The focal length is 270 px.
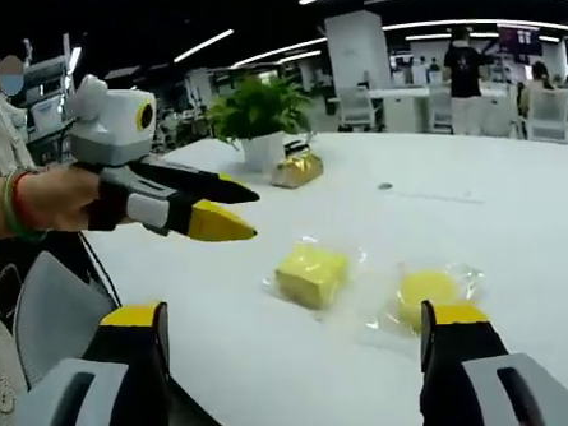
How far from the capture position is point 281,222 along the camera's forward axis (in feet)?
1.926

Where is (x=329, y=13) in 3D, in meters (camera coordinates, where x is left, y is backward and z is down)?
(-0.891, -4.244, -3.956)

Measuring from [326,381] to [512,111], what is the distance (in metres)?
3.354

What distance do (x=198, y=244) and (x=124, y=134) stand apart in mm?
403

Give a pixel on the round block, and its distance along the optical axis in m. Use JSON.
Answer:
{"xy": [426, 292], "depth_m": 0.273}

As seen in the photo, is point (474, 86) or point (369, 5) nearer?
point (474, 86)

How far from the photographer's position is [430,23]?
3904 millimetres

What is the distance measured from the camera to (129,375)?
6.0cm

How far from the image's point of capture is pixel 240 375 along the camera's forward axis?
26.9 centimetres

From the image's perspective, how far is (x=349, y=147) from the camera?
104.1cm

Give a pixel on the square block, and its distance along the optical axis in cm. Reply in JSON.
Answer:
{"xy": [312, 272], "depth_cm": 35.7}

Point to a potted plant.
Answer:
(258, 115)

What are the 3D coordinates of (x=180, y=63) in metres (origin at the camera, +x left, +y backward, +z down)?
(2.232, -4.765, -3.108)

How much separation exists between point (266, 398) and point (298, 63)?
575.0cm

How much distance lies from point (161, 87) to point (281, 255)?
5.740m

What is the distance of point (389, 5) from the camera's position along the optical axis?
3928mm

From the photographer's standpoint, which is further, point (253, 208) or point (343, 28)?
point (343, 28)

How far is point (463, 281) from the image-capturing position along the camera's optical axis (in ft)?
1.016

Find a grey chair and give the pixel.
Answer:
(55, 306)

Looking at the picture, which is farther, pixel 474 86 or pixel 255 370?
pixel 474 86

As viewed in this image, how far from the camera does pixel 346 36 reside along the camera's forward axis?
4.409 metres
